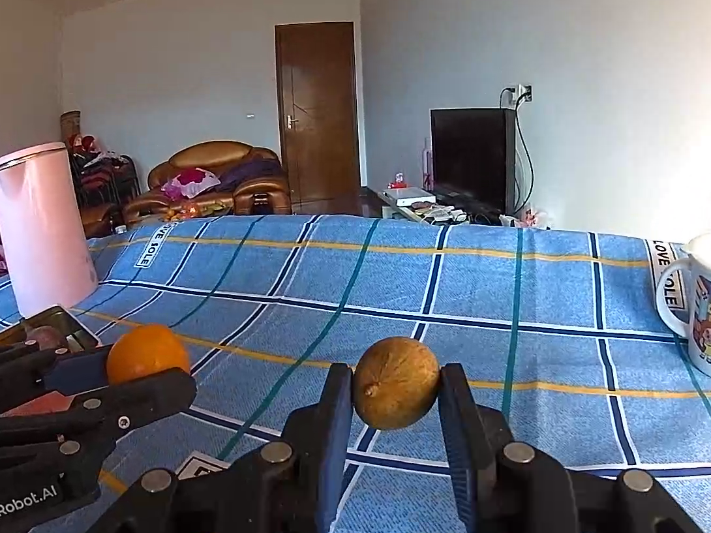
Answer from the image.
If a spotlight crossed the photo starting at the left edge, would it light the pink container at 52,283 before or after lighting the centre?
before
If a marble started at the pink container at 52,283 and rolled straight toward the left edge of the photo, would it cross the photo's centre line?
no
